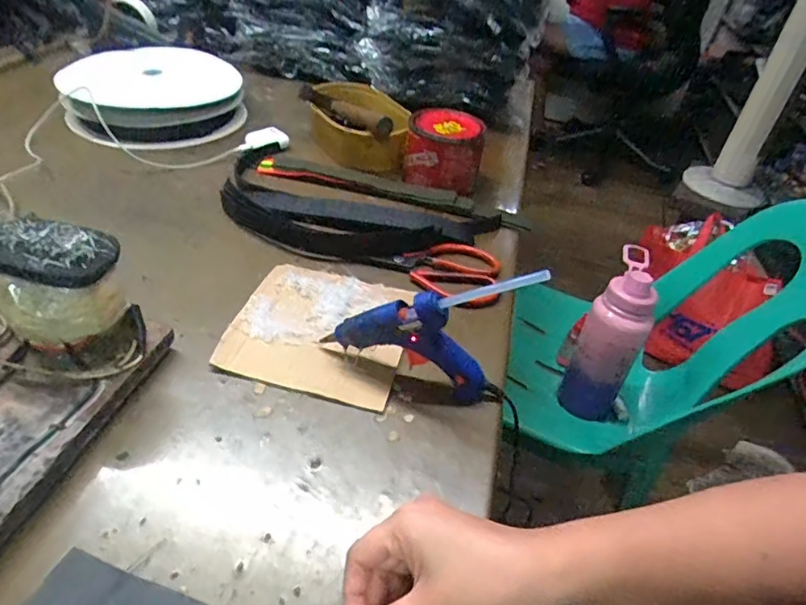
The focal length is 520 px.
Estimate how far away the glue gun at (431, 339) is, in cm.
42.3
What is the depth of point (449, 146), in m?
0.694
